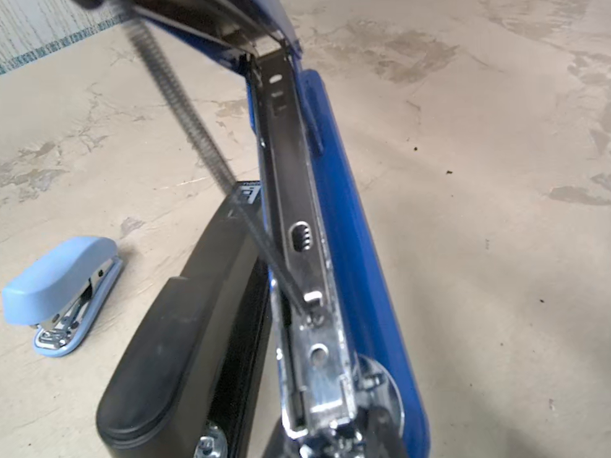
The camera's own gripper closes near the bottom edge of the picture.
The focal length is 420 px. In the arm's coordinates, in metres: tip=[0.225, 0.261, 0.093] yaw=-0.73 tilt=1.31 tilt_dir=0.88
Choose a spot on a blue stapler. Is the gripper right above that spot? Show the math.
Blue stapler: at (55, 296)
Going straight down, the gripper lands at: (327, 441)
Offset right in the image ≈ -0.144 m
Offset up in the image ≈ 0.091 m
Image right, in the arm's axes = (cos(yaw), sin(yaw)) = (cos(-0.73), sin(-0.73)) = (0.745, -0.667)
Image up, in the arm's axes = (-sin(yaw), cos(yaw)) = (0.667, 0.745)
Move = offset right × image right + offset up × image up = -0.144 × (0.745, -0.667) + 0.091 × (0.667, 0.745) = (-0.047, 0.164) m
Target = tip + move = (0.225, 0.261) + (-0.047, 0.164) = (0.178, 0.425) m
Distance to move = √((-0.047)² + 0.164²) = 0.171 m
Lined up (within 0.02 m)? 0.171 ≥ 0.02, so no
